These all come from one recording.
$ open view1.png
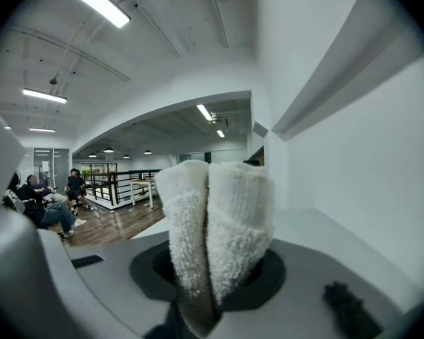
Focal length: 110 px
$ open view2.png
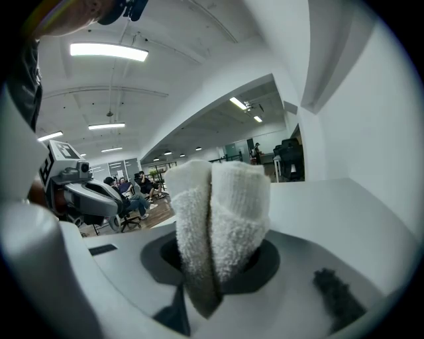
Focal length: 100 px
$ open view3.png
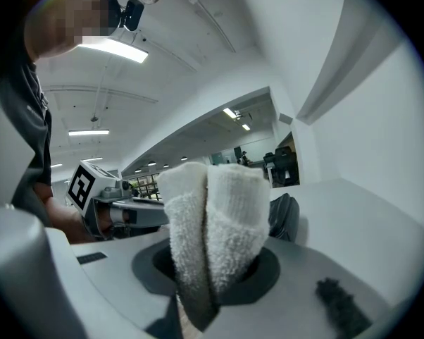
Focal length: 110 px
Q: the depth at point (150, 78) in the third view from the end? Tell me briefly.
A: Close to 188 centimetres.
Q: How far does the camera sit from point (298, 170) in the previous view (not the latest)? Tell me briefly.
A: I'd estimate 165 centimetres.
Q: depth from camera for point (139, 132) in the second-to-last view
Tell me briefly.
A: Approximately 509 centimetres.
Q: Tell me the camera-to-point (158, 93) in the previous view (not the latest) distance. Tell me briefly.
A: Roughly 233 centimetres.
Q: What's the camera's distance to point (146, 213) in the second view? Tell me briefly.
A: 232 centimetres or so.
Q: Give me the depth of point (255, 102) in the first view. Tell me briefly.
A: Close to 131 centimetres.
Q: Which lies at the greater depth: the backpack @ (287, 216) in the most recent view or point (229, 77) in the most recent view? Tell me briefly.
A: The farther one is point (229, 77) in the most recent view.
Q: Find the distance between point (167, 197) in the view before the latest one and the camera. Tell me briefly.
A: 352 centimetres from the camera.
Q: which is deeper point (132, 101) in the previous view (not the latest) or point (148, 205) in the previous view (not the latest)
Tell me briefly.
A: Point (132, 101) in the previous view (not the latest) is the more distant one.
